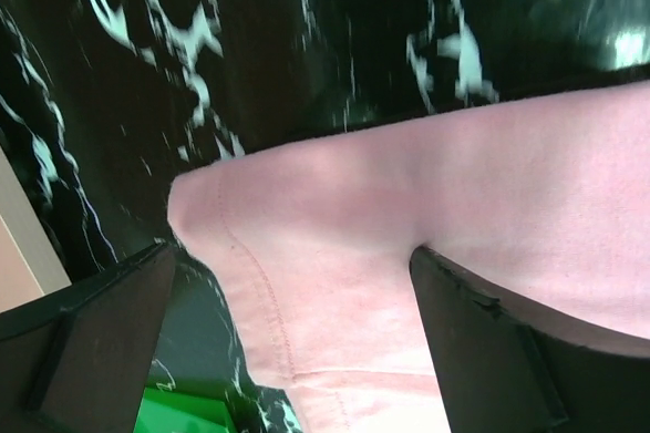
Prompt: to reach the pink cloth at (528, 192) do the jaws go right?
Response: Yes

